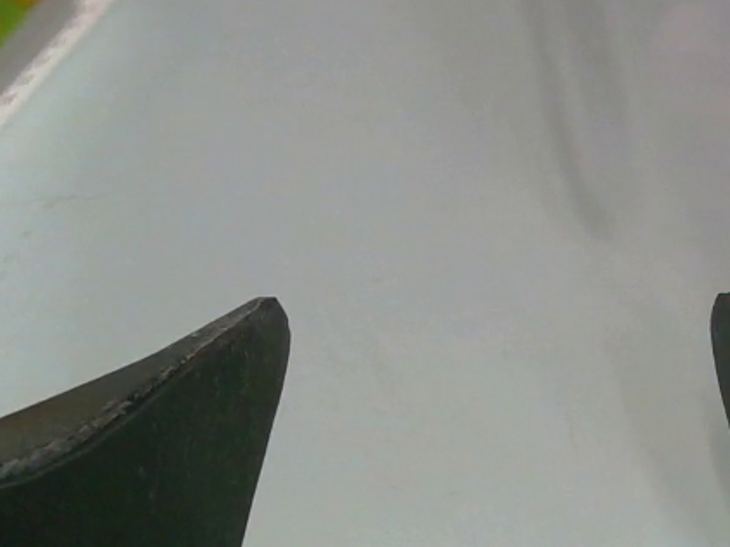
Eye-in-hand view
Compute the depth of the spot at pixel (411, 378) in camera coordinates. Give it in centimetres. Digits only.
49.0
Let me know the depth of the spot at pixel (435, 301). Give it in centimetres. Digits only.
50.6
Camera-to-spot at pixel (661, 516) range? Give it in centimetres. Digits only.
51.5
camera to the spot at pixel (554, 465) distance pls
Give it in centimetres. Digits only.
50.3
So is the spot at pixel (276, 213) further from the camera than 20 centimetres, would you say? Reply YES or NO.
YES.
